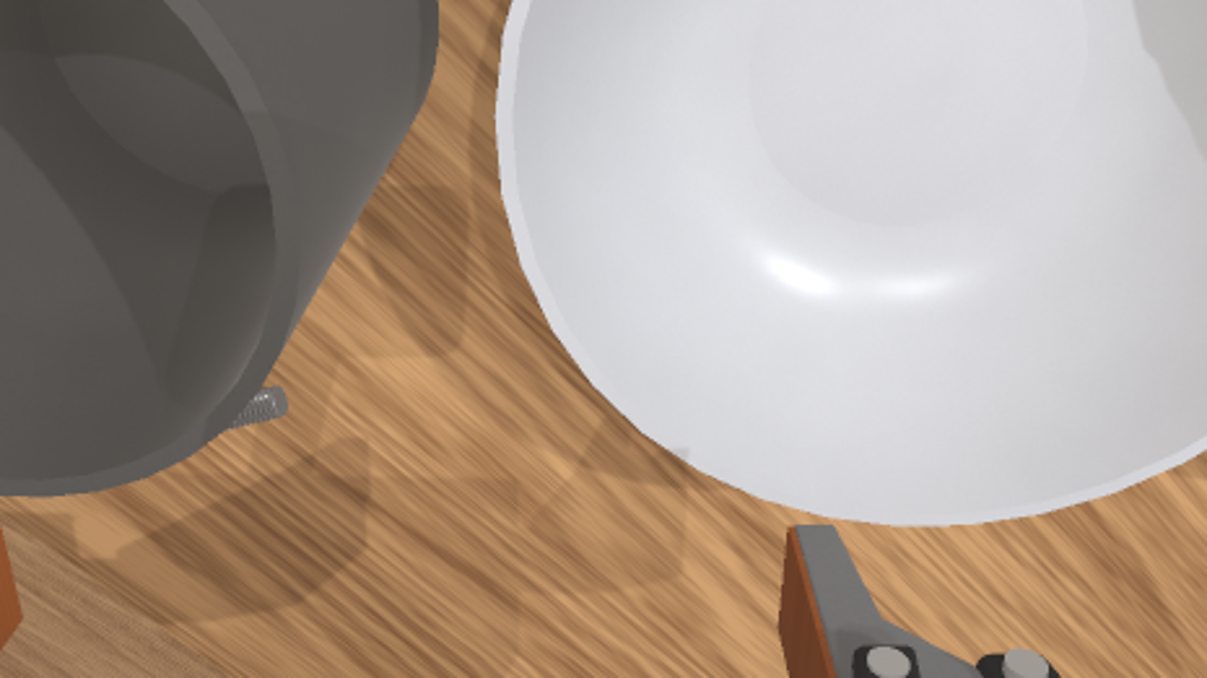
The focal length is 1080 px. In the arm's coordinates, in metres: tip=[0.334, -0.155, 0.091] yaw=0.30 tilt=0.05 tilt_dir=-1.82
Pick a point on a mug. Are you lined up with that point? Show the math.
Mug: at (48, 107)
Spot straight below the gripper: (490, 236)
Offset right in the image: about -0.090 m
Offset up in the image: about 0.034 m
Image right, in the arm's axes = (cos(yaw), sin(yaw)) = (cos(0.30), sin(0.30)) = (0.955, 0.296)
Image up, in the arm's axes = (-sin(yaw), cos(yaw)) = (-0.296, 0.955)
Move = offset right * image right + offset up * image up = -0.090 * (0.955, 0.296) + 0.034 * (-0.296, 0.955) = (-0.096, 0.006) m
Target = tip + move = (0.334, -0.155) + (-0.096, 0.006) = (0.238, -0.149) m
Length of the move = sqrt((-0.096)^2 + 0.006^2) = 0.096 m
Lined up (within 0.02 m)? 0.096 >= 0.02, so no
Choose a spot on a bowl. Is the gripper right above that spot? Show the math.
Bowl: at (974, 68)
Spot straight below the gripper: (490, 236)
Offset right in the image: about 0.104 m
Offset up in the image: about 0.043 m
Image right, in the arm's axes = (cos(yaw), sin(yaw)) = (cos(0.30), sin(0.30)) = (0.955, 0.296)
Image up, in the arm's axes = (-sin(yaw), cos(yaw)) = (-0.296, 0.955)
Move = offset right * image right + offset up * image up = 0.104 * (0.955, 0.296) + 0.043 * (-0.296, 0.955) = (0.087, 0.072) m
Target = tip + move = (0.334, -0.155) + (0.087, 0.072) = (0.421, -0.083) m
Length of the move = sqrt(0.087^2 + 0.072^2) = 0.113 m
Lined up (within 0.02 m)? 0.113 >= 0.02, so no
